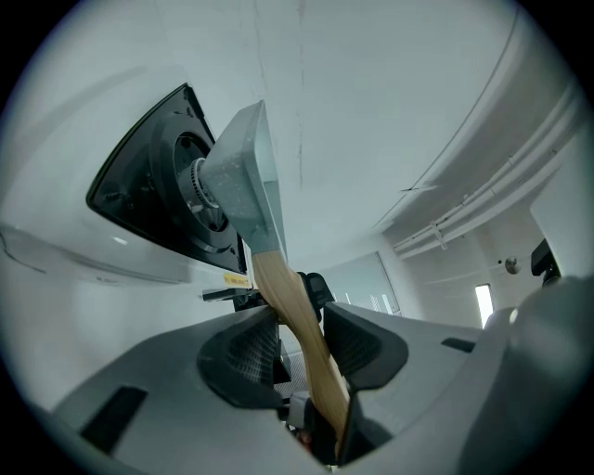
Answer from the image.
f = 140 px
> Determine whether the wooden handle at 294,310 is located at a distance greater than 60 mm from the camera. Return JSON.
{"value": true}
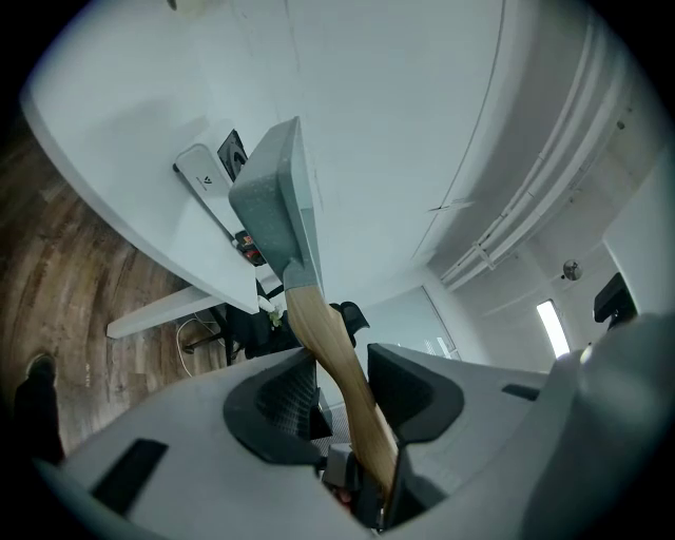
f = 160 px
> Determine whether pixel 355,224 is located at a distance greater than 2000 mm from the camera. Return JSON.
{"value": false}
